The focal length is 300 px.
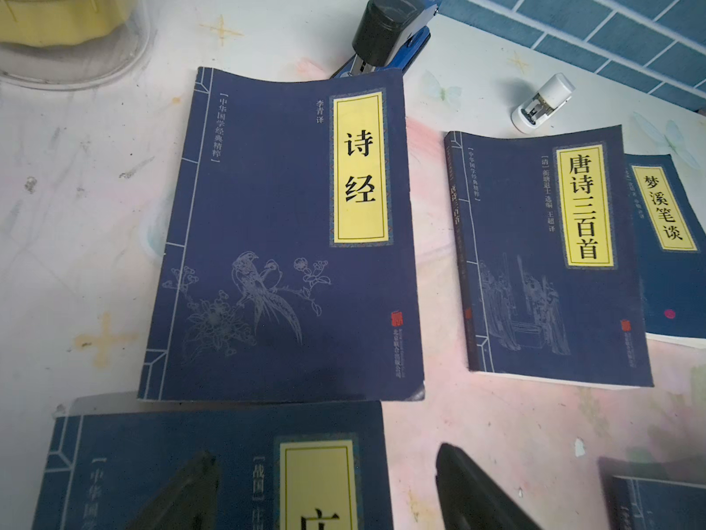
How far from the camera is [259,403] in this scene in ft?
0.424

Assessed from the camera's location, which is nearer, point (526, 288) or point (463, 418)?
point (463, 418)

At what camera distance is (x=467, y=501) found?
7.1 centimetres

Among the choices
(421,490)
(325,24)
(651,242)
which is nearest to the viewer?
(421,490)

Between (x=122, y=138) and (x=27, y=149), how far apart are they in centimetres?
4.2

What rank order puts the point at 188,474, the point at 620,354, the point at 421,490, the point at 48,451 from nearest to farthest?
the point at 188,474 → the point at 48,451 → the point at 421,490 → the point at 620,354

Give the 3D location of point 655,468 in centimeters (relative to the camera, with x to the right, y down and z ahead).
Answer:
(20.9, 13.2, 21.7)

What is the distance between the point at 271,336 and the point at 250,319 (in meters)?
0.013

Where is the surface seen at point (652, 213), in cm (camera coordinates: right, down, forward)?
(27.5, -4.3, 30.3)

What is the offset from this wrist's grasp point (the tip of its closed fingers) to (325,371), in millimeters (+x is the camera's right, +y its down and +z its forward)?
(-6, -7, 50)

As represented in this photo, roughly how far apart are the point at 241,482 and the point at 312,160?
0.155 m

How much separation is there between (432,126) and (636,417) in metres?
0.256

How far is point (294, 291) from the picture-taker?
0.151 metres

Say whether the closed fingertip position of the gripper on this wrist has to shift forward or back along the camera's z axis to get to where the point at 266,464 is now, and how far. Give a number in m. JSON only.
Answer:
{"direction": "forward", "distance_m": 0.021}

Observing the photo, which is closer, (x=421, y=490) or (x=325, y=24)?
(x=421, y=490)

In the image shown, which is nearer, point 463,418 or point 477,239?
point 463,418

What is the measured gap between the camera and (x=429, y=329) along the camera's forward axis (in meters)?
0.190

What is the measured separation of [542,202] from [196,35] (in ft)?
0.905

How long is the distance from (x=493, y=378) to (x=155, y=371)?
0.625ft

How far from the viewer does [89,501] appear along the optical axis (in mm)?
95

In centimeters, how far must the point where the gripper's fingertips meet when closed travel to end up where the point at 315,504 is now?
3.6

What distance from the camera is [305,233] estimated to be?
16.3 cm

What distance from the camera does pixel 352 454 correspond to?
11.6cm

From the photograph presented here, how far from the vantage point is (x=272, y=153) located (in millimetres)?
175

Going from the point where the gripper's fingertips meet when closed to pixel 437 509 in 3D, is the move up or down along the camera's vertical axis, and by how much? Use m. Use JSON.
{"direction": "down", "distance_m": 0.062}

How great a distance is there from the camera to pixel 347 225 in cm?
16.8

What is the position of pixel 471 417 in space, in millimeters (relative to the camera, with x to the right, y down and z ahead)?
(69, 85, 178)
